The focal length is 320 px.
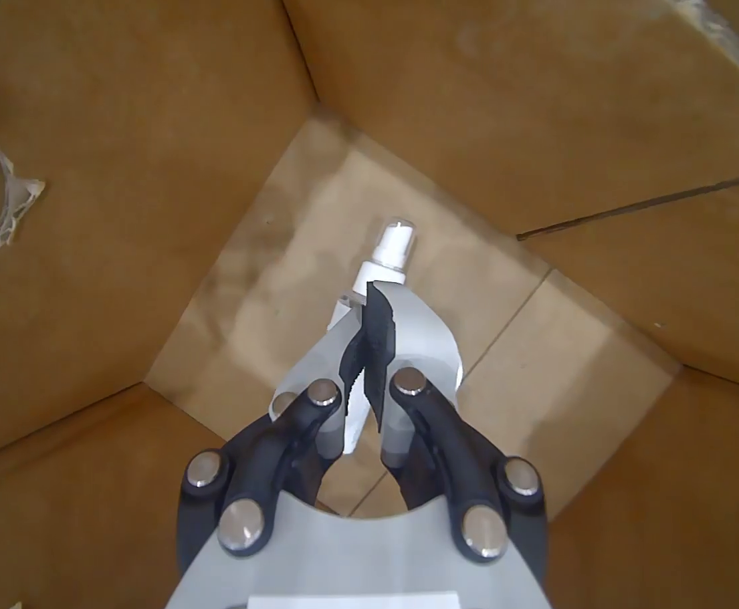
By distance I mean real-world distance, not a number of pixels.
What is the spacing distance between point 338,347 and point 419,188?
0.123 meters

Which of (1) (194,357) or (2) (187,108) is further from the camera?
(1) (194,357)

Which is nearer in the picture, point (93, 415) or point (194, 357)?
point (93, 415)

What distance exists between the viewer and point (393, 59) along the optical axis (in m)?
0.106

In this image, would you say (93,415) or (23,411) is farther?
(93,415)

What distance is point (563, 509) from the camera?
0.211 m

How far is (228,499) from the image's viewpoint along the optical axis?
0.062m

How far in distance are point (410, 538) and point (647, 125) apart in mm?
105

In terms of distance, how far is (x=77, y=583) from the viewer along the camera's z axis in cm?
10.6

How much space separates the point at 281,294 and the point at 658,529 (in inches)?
9.60

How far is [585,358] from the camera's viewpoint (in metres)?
0.198

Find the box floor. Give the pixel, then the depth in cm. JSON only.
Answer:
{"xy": [556, 367], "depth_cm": 20.0}

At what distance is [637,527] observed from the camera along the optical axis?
159 mm

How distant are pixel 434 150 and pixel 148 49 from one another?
0.114 metres

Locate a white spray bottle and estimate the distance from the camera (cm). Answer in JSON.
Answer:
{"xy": [390, 247], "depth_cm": 17.8}

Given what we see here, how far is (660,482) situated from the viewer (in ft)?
0.537

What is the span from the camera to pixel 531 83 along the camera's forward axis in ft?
0.265

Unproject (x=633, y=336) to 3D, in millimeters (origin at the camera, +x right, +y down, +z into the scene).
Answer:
(167, 20, 195)

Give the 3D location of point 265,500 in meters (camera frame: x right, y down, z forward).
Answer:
(-0.021, 0.039, 0.063)
